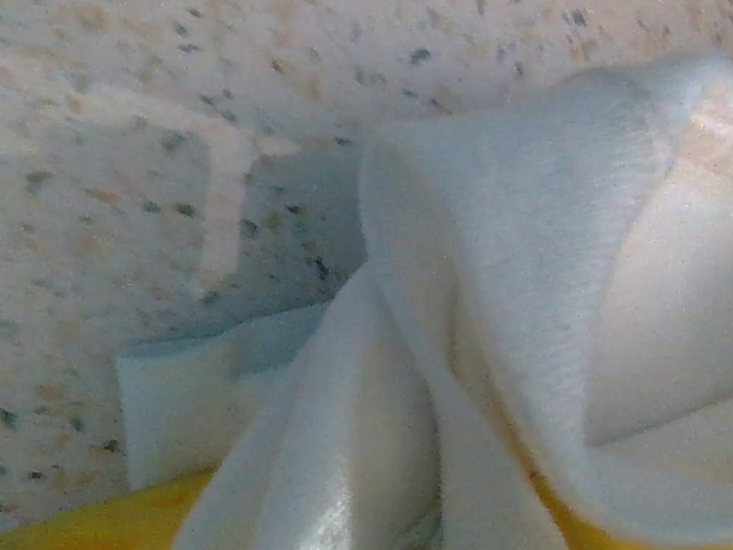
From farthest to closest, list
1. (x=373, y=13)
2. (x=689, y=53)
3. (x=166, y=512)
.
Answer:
(x=689, y=53)
(x=373, y=13)
(x=166, y=512)

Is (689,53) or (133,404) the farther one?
(689,53)

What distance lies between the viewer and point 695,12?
0.125m

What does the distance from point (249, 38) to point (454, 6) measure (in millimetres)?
38

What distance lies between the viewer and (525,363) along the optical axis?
0.076m

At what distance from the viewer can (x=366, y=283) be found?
8.3 centimetres

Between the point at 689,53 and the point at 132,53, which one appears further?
the point at 689,53

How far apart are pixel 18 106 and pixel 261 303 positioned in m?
0.043

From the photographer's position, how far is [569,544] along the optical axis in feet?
0.219

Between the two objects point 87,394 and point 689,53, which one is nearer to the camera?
point 87,394

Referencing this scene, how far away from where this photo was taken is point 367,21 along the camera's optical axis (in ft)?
0.312

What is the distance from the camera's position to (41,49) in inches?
3.03

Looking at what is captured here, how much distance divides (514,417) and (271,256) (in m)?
0.045

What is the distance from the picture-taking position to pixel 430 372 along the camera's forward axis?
0.078 meters

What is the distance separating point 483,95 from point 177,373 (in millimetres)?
72

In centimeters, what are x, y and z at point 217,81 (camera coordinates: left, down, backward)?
(2.2, -2.9, -8.7)

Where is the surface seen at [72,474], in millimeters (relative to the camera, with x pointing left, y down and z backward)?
(44, 30, -85)

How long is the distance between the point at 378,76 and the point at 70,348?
0.065 meters

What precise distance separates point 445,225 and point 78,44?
0.184ft

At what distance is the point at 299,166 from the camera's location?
9.3 centimetres

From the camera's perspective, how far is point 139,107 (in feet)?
0.271

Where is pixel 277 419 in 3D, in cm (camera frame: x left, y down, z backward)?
(1.2, 1.9, -7.6)

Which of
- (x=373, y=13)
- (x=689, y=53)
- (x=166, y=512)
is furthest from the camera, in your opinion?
(x=689, y=53)
